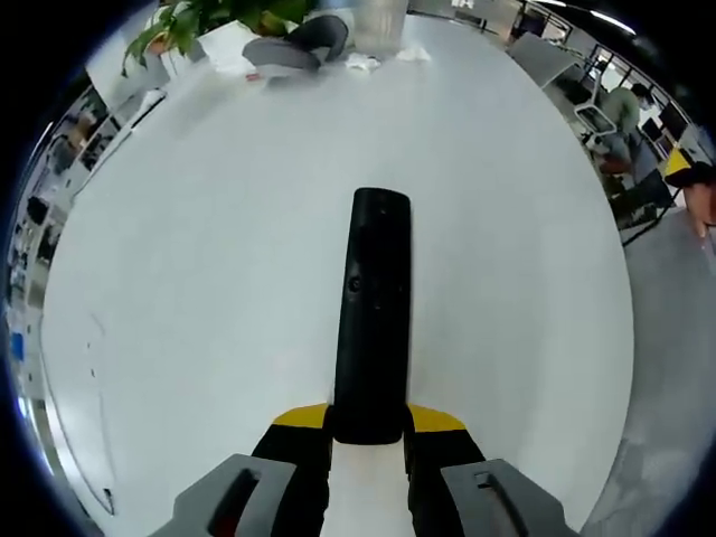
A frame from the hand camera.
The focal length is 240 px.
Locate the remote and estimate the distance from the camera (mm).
(x=373, y=313), 121 mm

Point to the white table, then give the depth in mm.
(x=201, y=291), 140 mm

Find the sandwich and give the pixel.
not in frame

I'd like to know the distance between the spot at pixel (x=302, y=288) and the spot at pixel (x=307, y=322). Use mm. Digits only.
22

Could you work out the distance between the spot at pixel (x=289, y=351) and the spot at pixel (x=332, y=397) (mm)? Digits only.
38

